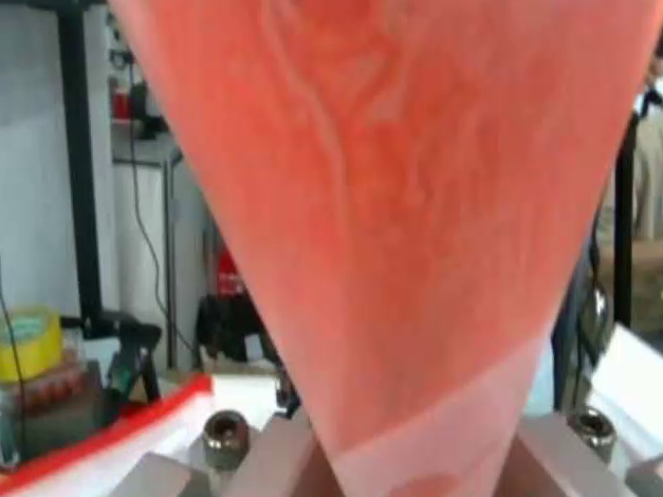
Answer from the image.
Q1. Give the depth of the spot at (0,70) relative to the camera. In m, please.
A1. 0.95 m

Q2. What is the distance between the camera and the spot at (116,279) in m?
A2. 1.56 m

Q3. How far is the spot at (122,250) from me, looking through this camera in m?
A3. 1.62 m

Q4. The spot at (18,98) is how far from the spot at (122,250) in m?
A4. 0.64 m

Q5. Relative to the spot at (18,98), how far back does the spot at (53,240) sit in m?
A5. 0.17 m

